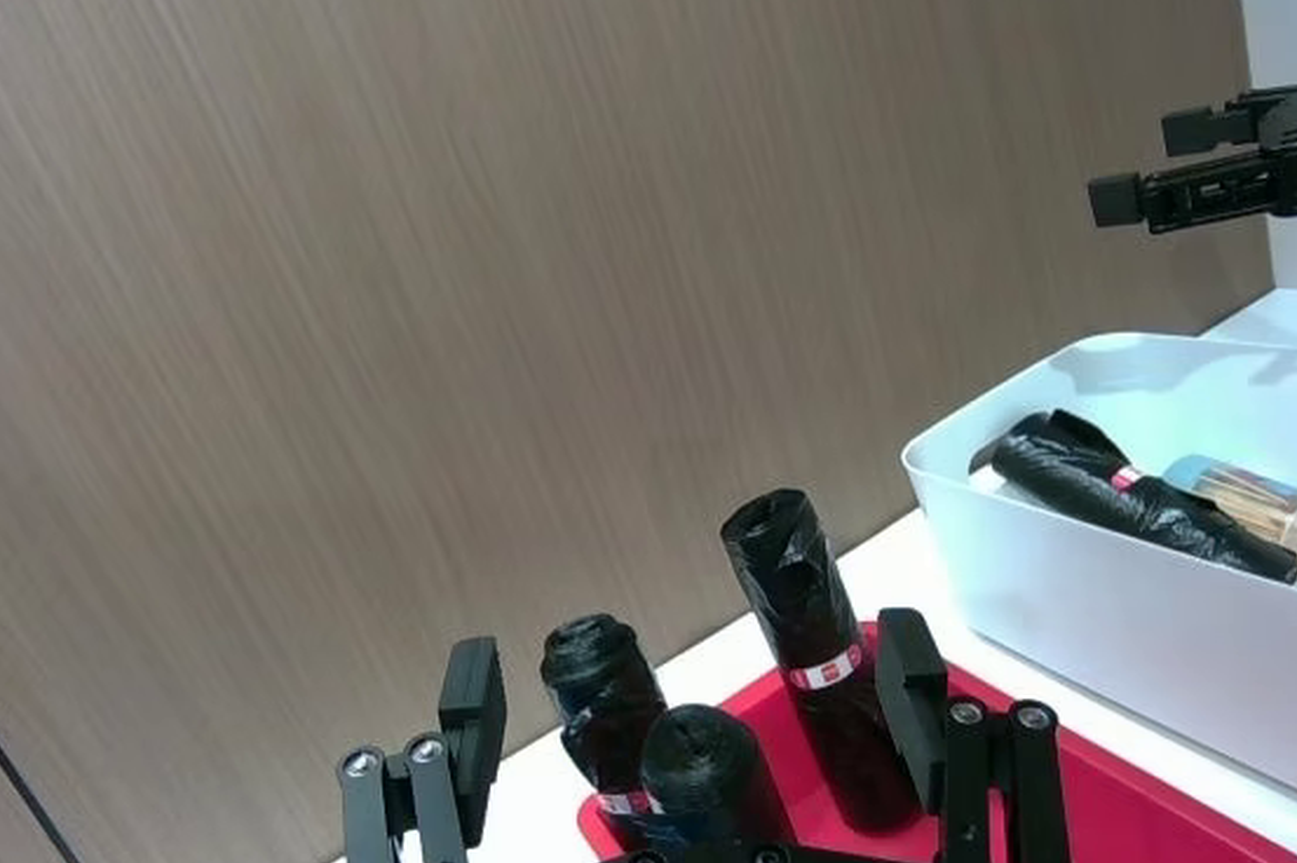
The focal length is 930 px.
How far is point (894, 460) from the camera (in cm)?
67.3
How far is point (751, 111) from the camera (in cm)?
58.3
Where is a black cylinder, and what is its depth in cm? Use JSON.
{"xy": [775, 540], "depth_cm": 39.7}
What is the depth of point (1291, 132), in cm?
31.2
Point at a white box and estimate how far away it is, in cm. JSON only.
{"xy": [1270, 674], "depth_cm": 36.6}
